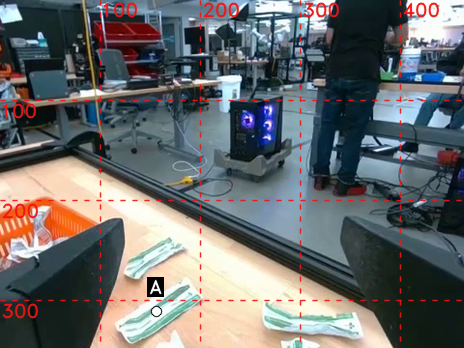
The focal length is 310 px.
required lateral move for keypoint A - left
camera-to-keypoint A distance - 310 mm
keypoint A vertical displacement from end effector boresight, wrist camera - down: 181 mm
